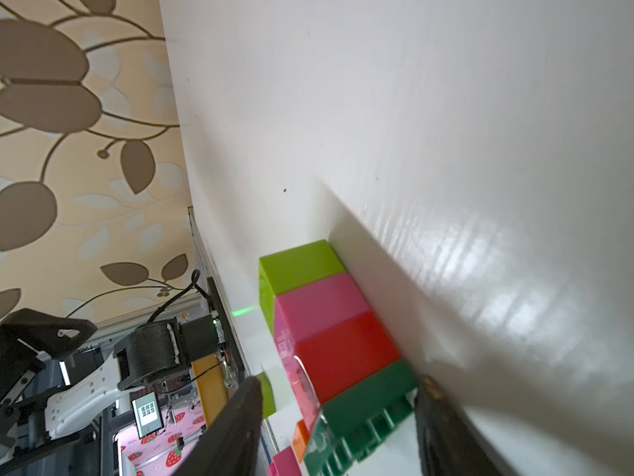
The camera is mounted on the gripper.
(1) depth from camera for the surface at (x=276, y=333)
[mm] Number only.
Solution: 113
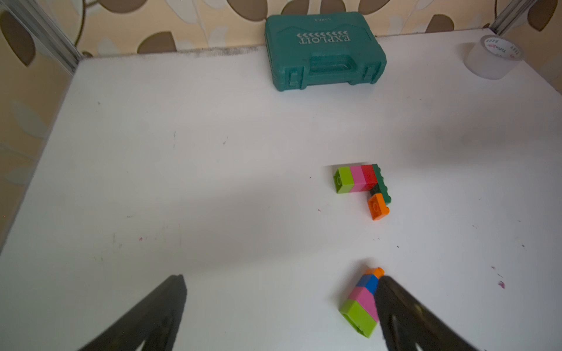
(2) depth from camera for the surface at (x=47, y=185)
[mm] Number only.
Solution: 320
